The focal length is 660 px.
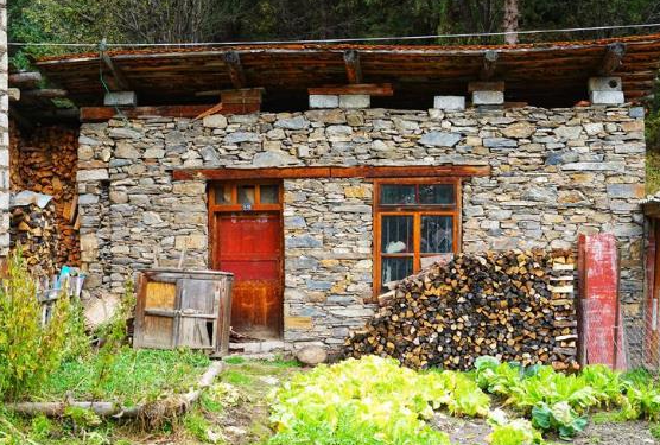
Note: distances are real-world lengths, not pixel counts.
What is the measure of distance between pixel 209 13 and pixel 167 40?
1446 mm

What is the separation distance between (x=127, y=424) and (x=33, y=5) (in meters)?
12.8

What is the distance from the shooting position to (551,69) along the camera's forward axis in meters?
8.78

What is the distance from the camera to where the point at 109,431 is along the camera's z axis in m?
5.05

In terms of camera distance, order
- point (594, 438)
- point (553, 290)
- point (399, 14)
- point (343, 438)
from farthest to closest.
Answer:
point (399, 14) → point (553, 290) → point (594, 438) → point (343, 438)

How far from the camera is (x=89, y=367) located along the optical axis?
20.1 ft

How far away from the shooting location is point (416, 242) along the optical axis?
29.6ft

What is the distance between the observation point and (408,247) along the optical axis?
904cm

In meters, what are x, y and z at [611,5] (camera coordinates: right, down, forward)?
(6.13, -4.72, 14.04)

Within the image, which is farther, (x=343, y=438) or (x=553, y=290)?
(x=553, y=290)

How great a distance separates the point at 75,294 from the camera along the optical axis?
8.55m

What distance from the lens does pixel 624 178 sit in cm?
872

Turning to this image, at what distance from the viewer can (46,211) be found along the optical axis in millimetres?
9263

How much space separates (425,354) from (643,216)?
3.54 meters

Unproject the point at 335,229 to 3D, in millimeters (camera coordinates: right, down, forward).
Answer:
(74, 97, 8957)

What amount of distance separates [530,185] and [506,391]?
3.15 m

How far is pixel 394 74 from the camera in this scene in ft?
29.4

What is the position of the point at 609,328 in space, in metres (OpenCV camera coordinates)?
(3.54, 1.34, 8.25)

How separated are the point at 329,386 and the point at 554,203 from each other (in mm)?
4460

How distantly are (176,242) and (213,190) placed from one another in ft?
2.93

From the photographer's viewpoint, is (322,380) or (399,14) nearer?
(322,380)

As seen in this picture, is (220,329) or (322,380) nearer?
(322,380)

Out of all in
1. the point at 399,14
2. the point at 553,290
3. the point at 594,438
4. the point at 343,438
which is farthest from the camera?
the point at 399,14
